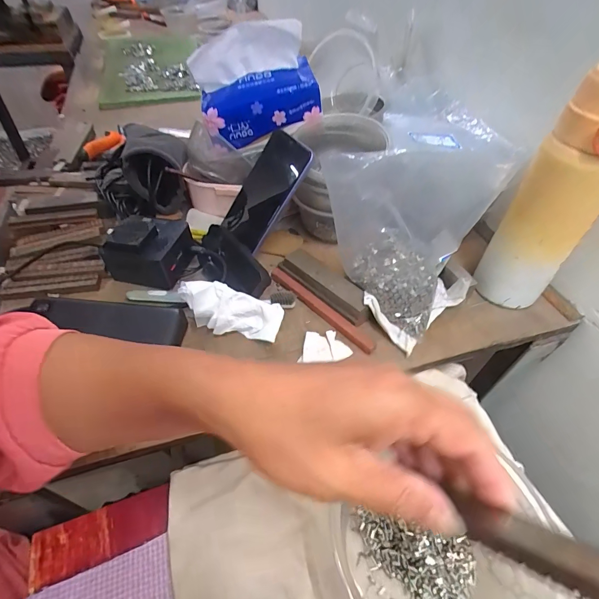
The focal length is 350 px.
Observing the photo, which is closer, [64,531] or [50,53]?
[64,531]

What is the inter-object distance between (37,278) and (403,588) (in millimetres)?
464

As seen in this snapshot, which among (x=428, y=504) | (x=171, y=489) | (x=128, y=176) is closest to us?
(x=428, y=504)

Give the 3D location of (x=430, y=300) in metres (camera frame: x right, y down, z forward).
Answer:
(0.137, 0.001, 0.368)

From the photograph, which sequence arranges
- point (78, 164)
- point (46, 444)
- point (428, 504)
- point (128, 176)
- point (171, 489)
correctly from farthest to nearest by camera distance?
point (78, 164)
point (128, 176)
point (171, 489)
point (46, 444)
point (428, 504)

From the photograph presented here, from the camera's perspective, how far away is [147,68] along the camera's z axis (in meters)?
0.921

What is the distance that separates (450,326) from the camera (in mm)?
382

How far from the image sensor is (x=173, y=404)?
0.531ft

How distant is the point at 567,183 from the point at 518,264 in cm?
9.0

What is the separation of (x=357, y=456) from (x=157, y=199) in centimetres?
44.4

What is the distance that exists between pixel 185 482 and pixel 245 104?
40.6cm

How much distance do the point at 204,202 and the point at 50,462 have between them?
1.111ft

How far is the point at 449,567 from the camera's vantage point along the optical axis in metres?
0.266

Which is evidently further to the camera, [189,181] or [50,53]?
[50,53]

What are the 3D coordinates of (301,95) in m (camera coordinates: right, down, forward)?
(0.002, -0.240, 0.416)

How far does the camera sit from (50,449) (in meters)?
0.211

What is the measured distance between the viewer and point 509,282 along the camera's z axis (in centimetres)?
37.2

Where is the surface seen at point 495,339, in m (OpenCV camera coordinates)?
(0.203, 0.041, 0.367)

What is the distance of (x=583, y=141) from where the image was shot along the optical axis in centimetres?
26.9

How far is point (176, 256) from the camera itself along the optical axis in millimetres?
405

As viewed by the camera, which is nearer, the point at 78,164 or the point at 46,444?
the point at 46,444

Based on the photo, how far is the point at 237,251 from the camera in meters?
0.438

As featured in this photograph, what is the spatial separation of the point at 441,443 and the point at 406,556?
18.5 centimetres
